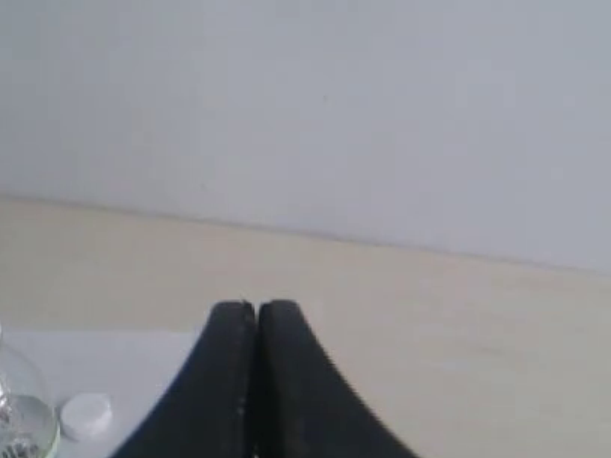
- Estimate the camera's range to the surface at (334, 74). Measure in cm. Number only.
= 73.7
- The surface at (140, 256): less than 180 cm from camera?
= Yep
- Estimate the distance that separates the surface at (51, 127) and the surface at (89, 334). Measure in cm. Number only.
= 31.0
